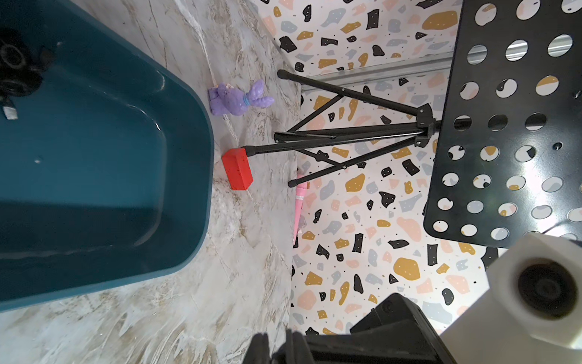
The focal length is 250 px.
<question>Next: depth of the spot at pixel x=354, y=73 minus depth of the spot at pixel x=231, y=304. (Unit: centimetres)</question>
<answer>~31.1 centimetres.</answer>
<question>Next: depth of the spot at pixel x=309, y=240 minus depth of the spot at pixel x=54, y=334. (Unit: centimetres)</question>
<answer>~55.5 centimetres.</answer>
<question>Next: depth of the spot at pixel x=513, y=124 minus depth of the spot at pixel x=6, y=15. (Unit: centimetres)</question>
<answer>~24.0 centimetres.</answer>
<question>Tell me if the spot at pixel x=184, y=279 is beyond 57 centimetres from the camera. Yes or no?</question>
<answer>No.</answer>
